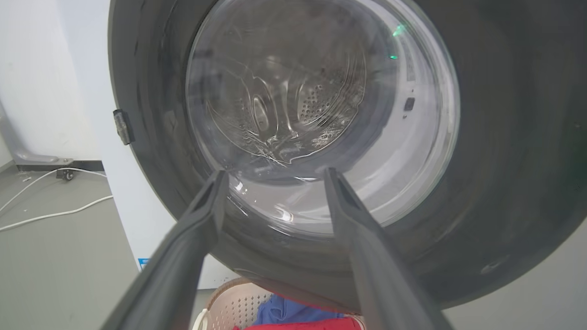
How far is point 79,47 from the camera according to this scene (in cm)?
27.9

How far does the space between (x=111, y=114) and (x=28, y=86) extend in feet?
2.73

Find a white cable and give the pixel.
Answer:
(42, 217)

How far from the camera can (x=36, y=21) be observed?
0.68 meters

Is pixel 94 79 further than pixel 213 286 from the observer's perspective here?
No

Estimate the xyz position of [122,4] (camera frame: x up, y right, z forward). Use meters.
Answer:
(0.171, -0.181, 0.241)

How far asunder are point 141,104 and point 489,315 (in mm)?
860

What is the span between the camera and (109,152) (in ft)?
1.16

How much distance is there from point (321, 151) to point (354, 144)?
0.199ft

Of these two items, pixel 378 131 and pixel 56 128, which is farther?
pixel 56 128

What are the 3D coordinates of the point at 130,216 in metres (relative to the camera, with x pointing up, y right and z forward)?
(-0.093, -0.292, 0.422)

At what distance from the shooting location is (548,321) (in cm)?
57.6

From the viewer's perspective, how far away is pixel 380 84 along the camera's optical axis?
1.254 ft

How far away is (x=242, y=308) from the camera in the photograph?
478 mm

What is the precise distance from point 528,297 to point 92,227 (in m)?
1.27

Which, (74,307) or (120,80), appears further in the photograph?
(74,307)

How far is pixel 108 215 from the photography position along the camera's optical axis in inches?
30.55

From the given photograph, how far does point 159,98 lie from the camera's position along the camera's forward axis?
30.7cm
